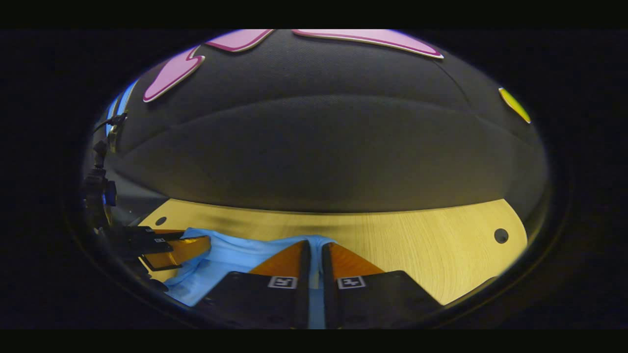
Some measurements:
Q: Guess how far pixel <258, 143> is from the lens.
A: 18.5 centimeters
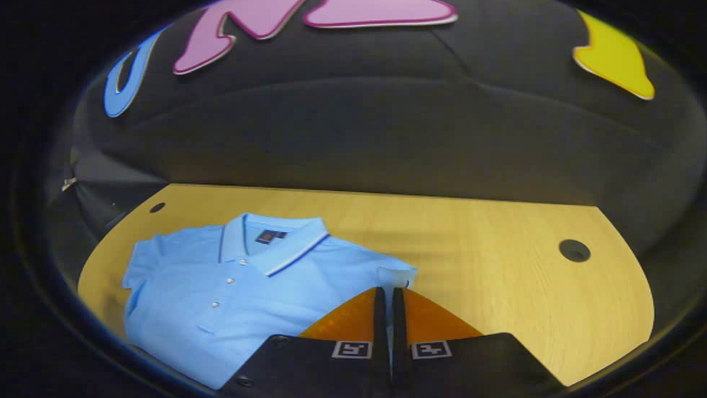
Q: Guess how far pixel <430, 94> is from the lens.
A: 22.4 centimeters
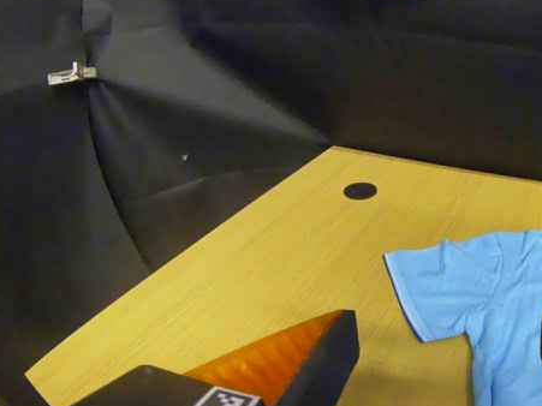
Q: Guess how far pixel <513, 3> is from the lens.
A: 32.5 centimeters
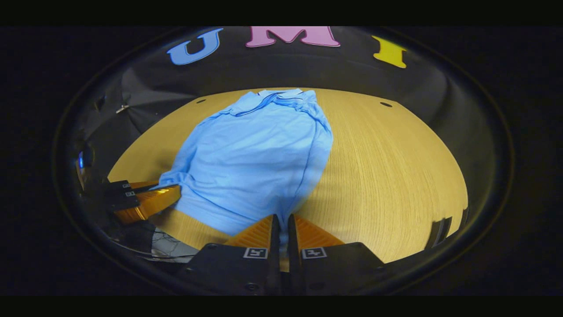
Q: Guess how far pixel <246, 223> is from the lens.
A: 15.7 centimeters
